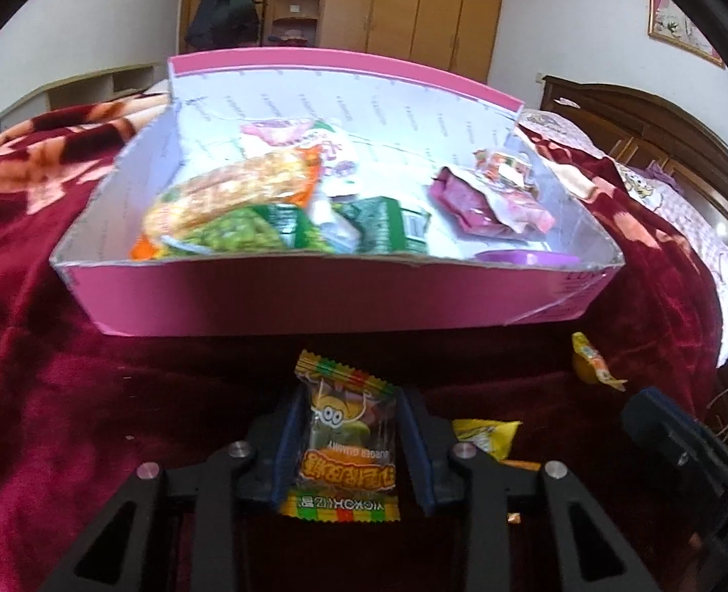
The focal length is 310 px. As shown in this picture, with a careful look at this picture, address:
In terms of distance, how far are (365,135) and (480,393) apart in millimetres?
201

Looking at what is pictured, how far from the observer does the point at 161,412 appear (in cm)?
9.8

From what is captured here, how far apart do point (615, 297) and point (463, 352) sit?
0.546 ft

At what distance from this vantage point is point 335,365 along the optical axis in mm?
117

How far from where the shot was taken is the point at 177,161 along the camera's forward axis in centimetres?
19.1

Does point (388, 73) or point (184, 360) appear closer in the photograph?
point (184, 360)

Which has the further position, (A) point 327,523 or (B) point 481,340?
(B) point 481,340

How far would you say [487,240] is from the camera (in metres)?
0.193

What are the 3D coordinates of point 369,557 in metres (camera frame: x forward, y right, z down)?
(0.083, 0.004, 0.093)

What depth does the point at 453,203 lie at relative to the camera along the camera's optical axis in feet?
0.608

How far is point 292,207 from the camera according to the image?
0.415 ft

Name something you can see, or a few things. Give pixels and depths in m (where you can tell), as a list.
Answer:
- dark wooden headboard [666,131]
- pink box [310,299]: 0.106 m
- jelly cup [592,365]: 0.136 m
- yellow packet [488,434]: 0.110 m
- burger gummy packet [346,452]: 0.102 m

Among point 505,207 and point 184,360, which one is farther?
point 505,207

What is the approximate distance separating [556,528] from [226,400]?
117mm

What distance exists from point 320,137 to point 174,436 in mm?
180

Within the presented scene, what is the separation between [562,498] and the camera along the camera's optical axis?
0.172 ft

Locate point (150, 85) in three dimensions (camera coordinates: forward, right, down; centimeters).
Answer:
(130.1, -134.5, -139.3)

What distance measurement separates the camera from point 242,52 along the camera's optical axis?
0.489 ft
